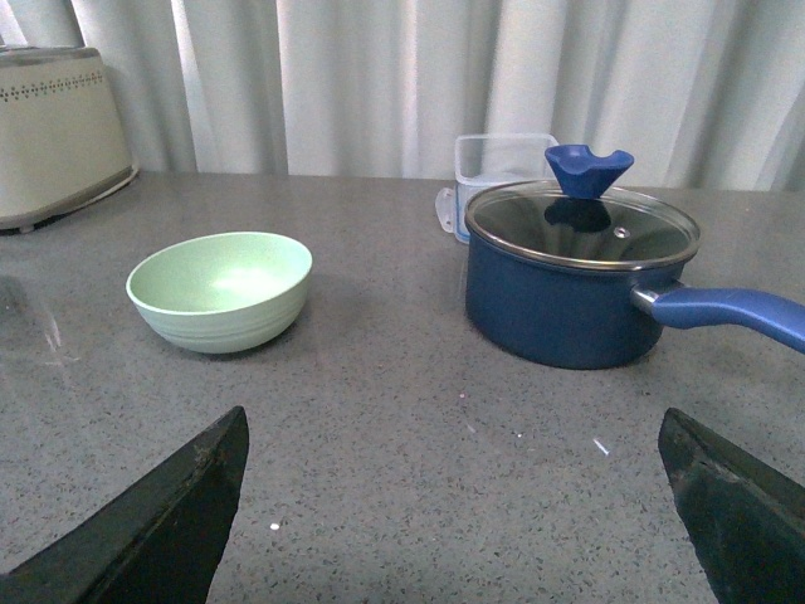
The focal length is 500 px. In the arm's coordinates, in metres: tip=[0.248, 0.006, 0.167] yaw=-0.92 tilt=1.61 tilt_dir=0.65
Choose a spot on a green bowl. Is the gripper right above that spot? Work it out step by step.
Green bowl: pixel (223, 290)
Spot straight below the gripper: below the image
Error right in the image ≈ -0.172 m
Error up in the image ≈ 0.320 m
Image right, in the arm's axes = (cos(yaw), sin(yaw)) = (cos(-0.92), sin(-0.92)) = (0.606, -0.796)
Image up, in the arm's axes = (-sin(yaw), cos(yaw)) = (0.796, 0.606)
Move = error right × image right + error up × image up = -0.172 × (0.606, -0.796) + 0.320 × (0.796, 0.606) = (0.150, 0.331) m
Goal = tip + move = (0.248, 0.006) + (0.150, 0.331) = (0.398, 0.337) m
Length of the move = √(0.150² + 0.331²) = 0.363 m
Lined up (within 0.02 m)? 0.363 ≥ 0.02, so no
